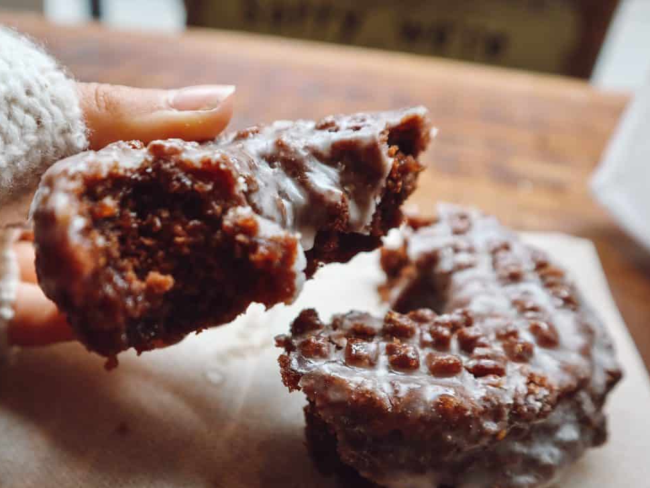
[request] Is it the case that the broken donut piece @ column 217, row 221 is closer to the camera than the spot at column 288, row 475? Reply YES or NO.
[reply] YES
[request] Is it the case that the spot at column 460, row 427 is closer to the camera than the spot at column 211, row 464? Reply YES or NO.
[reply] YES
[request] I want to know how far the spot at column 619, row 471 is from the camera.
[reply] 19.4cm
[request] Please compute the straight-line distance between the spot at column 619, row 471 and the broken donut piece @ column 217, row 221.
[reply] 11.2cm
